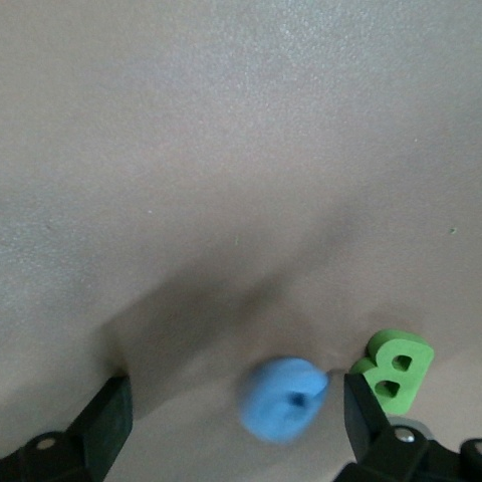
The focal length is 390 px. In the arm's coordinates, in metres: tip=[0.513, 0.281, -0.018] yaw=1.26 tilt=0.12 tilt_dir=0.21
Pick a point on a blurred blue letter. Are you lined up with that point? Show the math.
Blurred blue letter: pixel (284, 399)
Where the gripper would land: (237, 384)
Error right in the picture ≈ 0.017 m
Error up in the picture ≈ 0.005 m, after correcting for the viewing angle (in raw pixels, the point is below the landing spot)
Picture right, in the arm's axes = (cos(yaw), sin(yaw)) = (cos(1.26), sin(1.26)) = (0.306, 0.952)
Picture up, in the arm's axes = (-sin(yaw), cos(yaw)) = (-0.952, 0.306)
Move = error right · picture right + error up · picture up = 0.017 · (0.306, 0.952) + 0.005 · (-0.952, 0.306) = (0.000, 0.018) m
New position = tip + move = (0.513, 0.281) + (0.000, 0.018) = (0.513, 0.299) m
Length of the move = √(0.000² + 0.018²) = 0.018 m
Lined up (within 0.02 m)? 0.018 < 0.02, so yes
